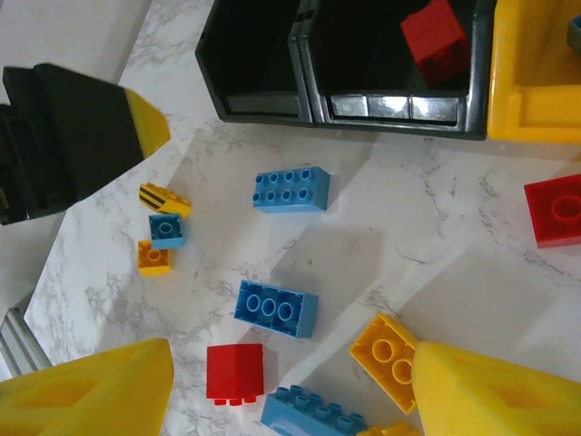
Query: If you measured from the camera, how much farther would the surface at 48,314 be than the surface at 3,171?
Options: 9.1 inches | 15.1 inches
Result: 15.1 inches
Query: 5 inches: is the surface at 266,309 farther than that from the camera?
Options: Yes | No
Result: Yes
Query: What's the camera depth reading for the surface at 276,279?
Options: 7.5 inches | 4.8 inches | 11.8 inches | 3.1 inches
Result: 11.8 inches
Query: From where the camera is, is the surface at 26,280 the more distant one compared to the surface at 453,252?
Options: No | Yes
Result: Yes
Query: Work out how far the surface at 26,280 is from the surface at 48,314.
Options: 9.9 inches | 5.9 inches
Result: 5.9 inches
